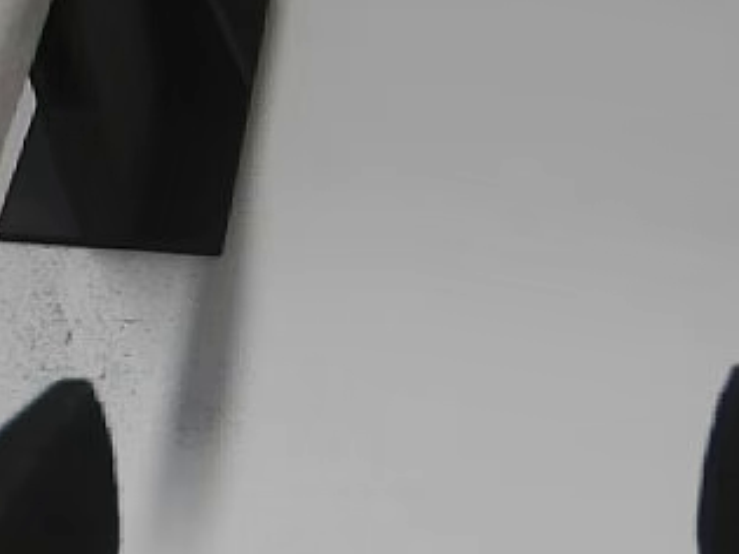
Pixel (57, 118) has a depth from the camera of 35 centimetres.
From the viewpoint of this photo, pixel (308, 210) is 42 centimetres away.
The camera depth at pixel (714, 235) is 42 centimetres.
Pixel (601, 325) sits 40 centimetres from the camera.
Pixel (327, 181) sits 43 centimetres from the camera.
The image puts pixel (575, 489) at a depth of 36 centimetres.
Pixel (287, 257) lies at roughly 41 centimetres from the camera.
